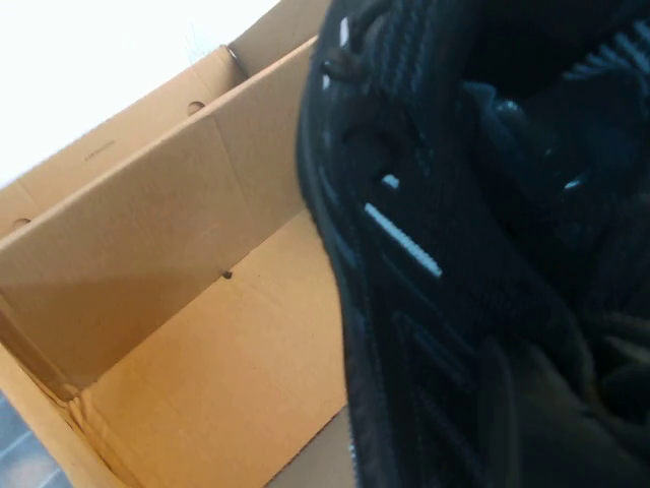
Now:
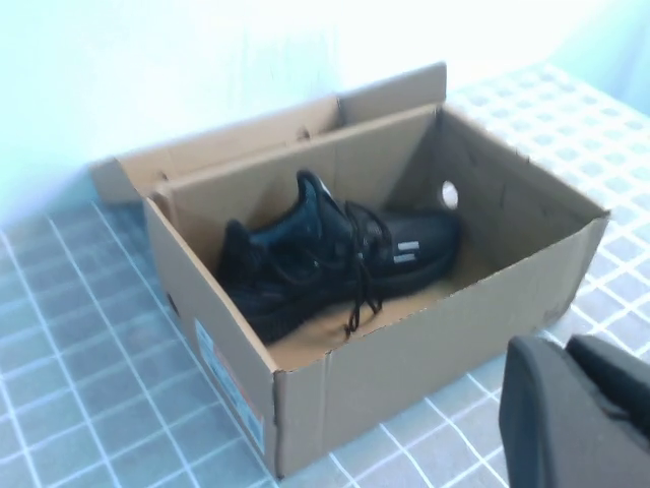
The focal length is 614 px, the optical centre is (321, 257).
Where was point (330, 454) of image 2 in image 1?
out of view
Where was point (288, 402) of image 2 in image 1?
out of view
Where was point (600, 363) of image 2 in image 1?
on the gripper
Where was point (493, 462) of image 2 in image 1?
out of view
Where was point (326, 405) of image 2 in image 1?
out of view
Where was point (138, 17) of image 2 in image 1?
out of view
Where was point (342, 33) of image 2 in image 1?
out of view
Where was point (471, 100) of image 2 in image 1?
out of view
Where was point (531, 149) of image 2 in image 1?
hidden
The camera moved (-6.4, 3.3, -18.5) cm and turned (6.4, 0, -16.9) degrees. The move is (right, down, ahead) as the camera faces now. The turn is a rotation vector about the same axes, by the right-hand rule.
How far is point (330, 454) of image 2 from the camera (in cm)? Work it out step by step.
In image 1: out of view, so can't triangulate
Estimated depth ≈ 48.3 cm
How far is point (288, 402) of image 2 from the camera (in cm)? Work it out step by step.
In image 1: out of view, so can't triangulate
Estimated depth ≈ 39.0 cm
